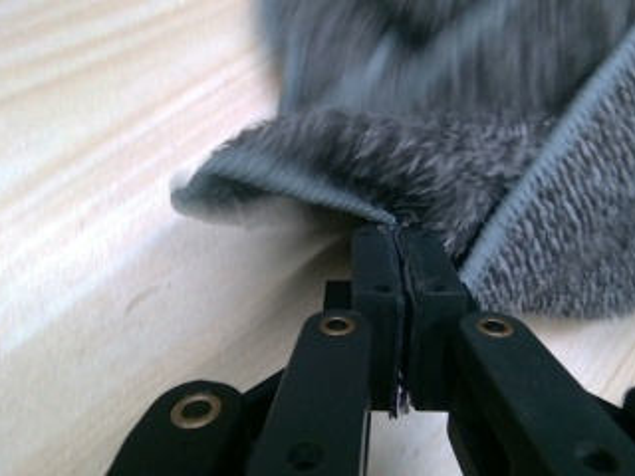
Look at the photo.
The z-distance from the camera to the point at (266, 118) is 13.4 centimeters.
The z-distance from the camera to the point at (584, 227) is 8.2 centimeters.
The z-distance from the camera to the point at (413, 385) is 7.6 centimeters.
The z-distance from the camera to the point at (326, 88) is 12.3 centimeters.
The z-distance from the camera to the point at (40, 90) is 13.3 centimeters.
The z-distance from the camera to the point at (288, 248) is 12.1 centimeters.
